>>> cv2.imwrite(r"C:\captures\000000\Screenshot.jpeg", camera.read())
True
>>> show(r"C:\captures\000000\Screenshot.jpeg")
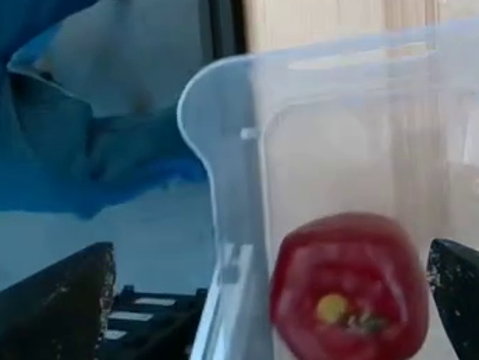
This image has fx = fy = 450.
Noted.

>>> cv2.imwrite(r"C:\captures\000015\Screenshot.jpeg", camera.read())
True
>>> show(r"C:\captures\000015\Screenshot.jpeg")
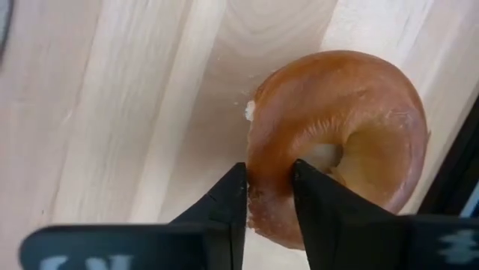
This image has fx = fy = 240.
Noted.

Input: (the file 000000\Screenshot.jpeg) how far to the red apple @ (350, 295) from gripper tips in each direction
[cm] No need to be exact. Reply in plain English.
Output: About 3 cm to the right, 4 cm down and 4 cm forward.
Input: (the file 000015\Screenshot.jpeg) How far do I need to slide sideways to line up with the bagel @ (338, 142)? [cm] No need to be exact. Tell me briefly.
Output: 3 cm to the right.
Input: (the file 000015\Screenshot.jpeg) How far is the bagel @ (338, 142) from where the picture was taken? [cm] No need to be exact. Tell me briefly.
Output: Somewhere near 11 cm.
